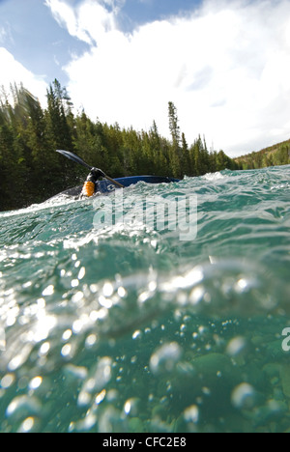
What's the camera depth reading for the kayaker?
about 4.23 metres
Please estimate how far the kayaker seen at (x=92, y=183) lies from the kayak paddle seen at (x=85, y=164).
about 0.73 metres
